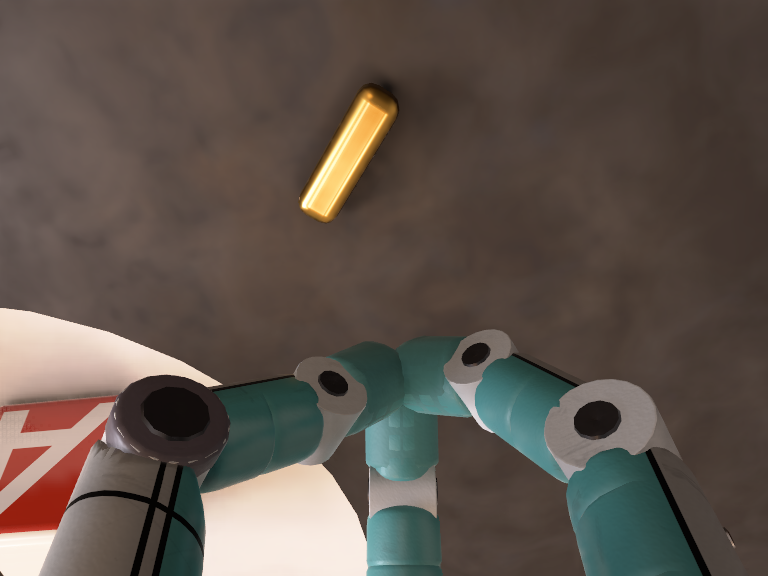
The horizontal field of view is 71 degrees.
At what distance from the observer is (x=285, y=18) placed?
0.665ft

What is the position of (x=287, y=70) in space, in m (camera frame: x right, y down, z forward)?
(-0.038, -0.086, 0.212)

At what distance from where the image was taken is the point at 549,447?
0.071 m

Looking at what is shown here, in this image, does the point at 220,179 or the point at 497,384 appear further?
the point at 220,179

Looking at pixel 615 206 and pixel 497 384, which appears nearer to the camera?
pixel 497 384

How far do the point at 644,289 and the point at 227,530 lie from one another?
0.292m

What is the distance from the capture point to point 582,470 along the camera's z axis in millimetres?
66

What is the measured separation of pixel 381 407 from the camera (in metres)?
0.100

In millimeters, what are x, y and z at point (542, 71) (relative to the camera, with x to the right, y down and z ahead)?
(63, -85, 211)

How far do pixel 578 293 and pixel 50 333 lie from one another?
10.53 inches

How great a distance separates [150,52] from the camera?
20.9 centimetres

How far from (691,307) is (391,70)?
18.4 cm

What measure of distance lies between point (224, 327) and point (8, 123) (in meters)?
0.126

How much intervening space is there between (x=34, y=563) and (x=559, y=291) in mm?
259

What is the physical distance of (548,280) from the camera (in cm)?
25.6

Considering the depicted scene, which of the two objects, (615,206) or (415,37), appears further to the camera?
(615,206)

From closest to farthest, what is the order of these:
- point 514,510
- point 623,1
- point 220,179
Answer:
point 623,1
point 220,179
point 514,510

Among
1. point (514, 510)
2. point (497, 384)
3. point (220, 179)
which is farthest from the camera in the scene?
point (514, 510)

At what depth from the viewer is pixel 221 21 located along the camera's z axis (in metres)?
0.203

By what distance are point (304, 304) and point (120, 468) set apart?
0.204m

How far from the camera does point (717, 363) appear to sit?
0.279m

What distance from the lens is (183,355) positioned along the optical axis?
0.281m

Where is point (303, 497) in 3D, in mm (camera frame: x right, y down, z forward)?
(-50, 131, 333)
